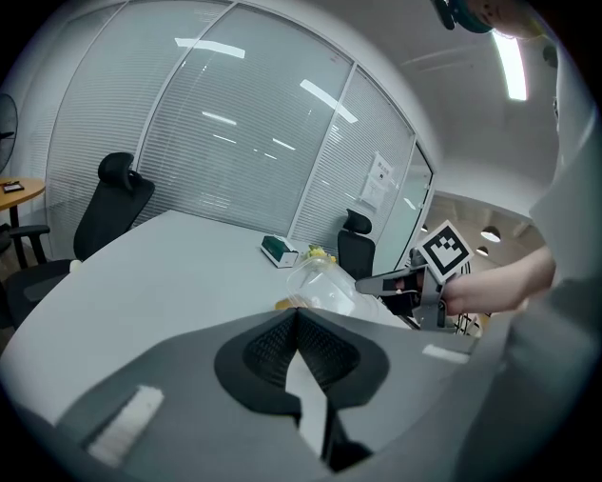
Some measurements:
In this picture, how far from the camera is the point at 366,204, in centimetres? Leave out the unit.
128.3
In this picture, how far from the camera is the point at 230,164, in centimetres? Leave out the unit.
72.0
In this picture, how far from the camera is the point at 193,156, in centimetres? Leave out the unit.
61.4
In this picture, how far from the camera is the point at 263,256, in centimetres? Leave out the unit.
59.2
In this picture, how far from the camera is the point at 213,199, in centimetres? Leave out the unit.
75.4
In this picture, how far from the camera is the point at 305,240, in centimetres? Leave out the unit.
113.8
